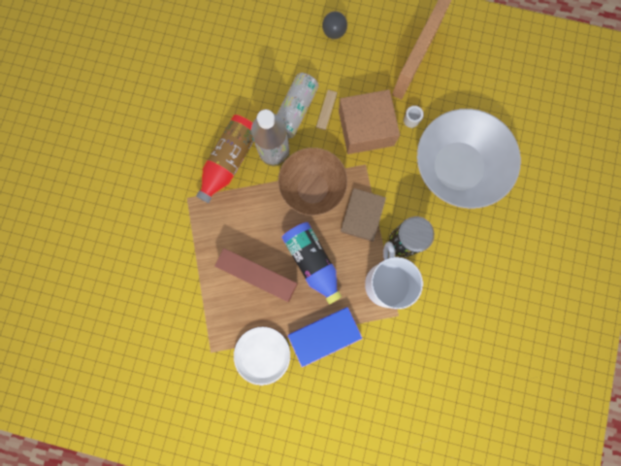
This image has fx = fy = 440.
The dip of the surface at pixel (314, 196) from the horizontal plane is 1°.
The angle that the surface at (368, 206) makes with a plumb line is 90°.
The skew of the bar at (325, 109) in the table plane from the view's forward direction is 18°.
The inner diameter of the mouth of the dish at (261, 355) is 10.9cm.
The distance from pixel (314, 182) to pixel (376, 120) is 18.1cm.
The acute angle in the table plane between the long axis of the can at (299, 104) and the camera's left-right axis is 65°.
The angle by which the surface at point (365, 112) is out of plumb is 90°.
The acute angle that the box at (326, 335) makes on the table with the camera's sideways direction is 25°.
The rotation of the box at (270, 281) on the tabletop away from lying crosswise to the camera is 26°.
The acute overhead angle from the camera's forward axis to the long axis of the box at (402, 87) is 28°.
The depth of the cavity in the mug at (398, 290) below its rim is 10.4cm.
